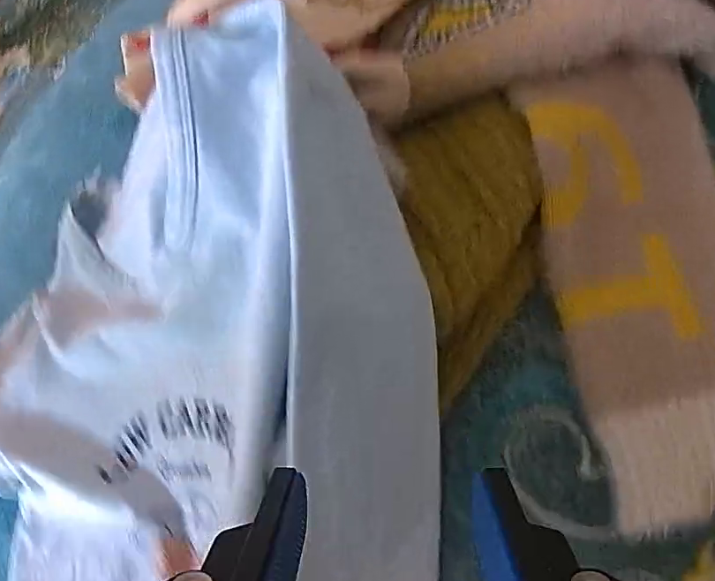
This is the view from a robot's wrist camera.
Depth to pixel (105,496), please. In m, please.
0.250 m
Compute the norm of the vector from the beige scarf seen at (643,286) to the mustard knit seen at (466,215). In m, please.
0.076 m
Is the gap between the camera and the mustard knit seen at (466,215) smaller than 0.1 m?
no
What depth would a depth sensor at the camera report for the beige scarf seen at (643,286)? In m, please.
0.193 m
